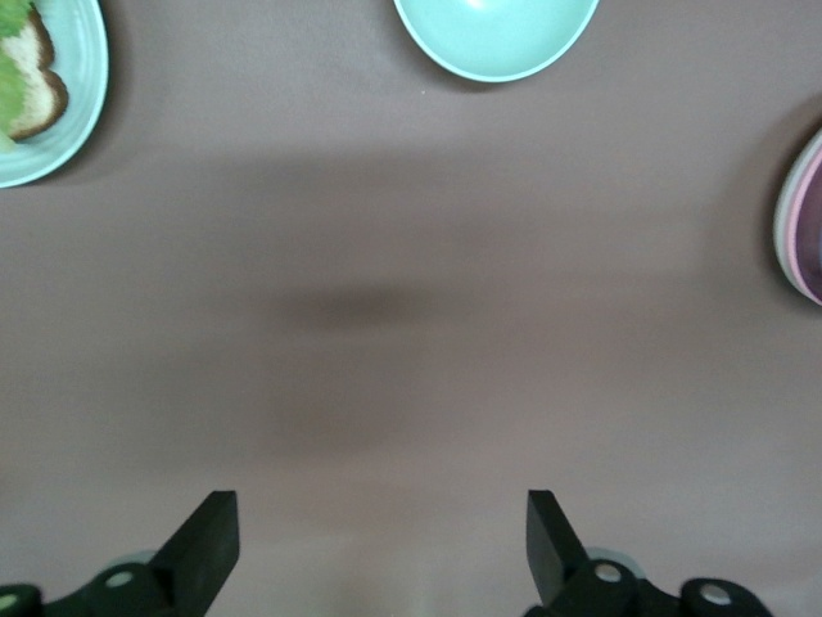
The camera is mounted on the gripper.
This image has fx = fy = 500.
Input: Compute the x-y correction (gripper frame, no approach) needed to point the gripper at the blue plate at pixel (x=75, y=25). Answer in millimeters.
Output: It's 208 mm to the left and 233 mm up in the gripper's frame.
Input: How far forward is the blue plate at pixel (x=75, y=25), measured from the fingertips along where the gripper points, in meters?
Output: The blue plate at pixel (x=75, y=25): 0.174 m.
